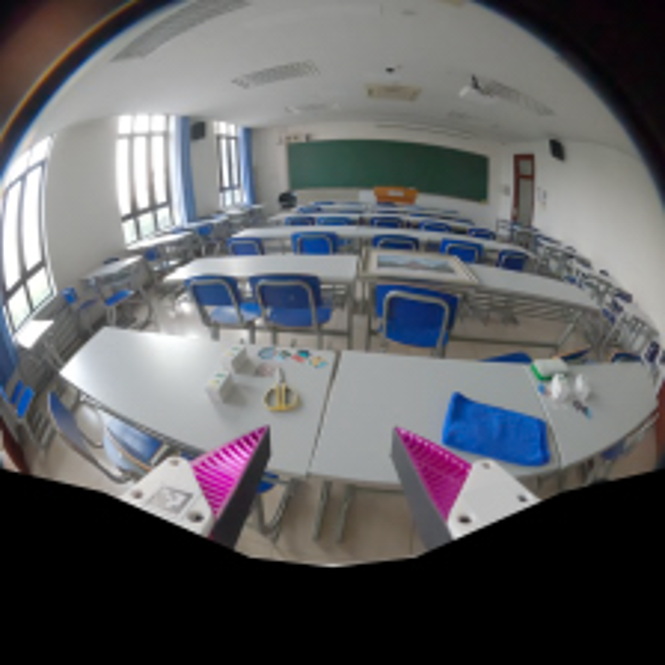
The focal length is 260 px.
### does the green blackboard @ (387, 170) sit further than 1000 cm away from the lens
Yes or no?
No

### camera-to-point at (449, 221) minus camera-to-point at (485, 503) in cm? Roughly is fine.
From the camera, the point at (449, 221) is more distant than the point at (485, 503) by 312 cm.

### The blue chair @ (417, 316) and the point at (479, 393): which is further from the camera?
Between the point at (479, 393) and the blue chair @ (417, 316), the one that lies farther from the camera is the blue chair @ (417, 316).

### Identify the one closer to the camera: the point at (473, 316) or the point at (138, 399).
Depth-wise, of the point at (473, 316) and the point at (138, 399), the nearer is the point at (138, 399).

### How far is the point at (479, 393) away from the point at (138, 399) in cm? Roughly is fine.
The 3D distance between the point at (479, 393) and the point at (138, 399) comes to 97 cm.

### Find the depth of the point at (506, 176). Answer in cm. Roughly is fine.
The estimated depth of the point at (506, 176) from the camera is 497 cm.

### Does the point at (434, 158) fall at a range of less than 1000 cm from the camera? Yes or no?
Yes

